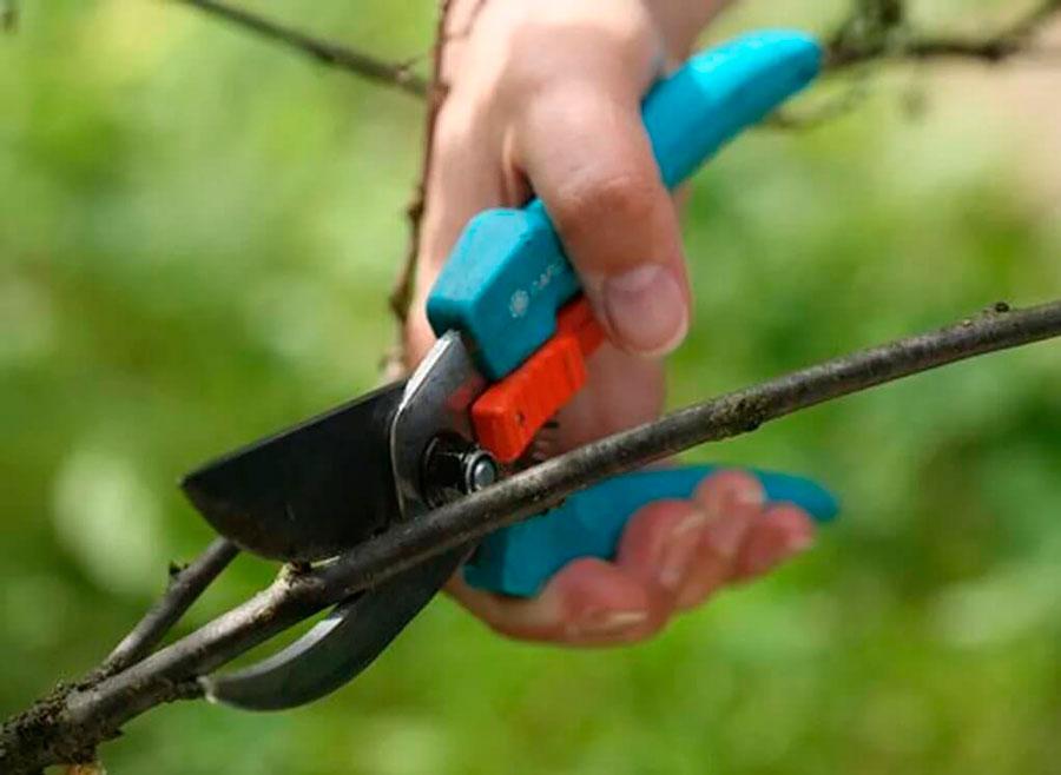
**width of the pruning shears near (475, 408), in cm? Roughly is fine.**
5

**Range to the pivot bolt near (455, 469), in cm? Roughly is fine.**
55

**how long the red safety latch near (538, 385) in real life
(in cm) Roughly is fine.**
4

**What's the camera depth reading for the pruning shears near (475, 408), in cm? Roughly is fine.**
56

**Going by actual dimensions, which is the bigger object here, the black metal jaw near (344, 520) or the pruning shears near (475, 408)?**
pruning shears

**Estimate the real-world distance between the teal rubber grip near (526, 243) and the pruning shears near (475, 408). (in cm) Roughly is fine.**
4

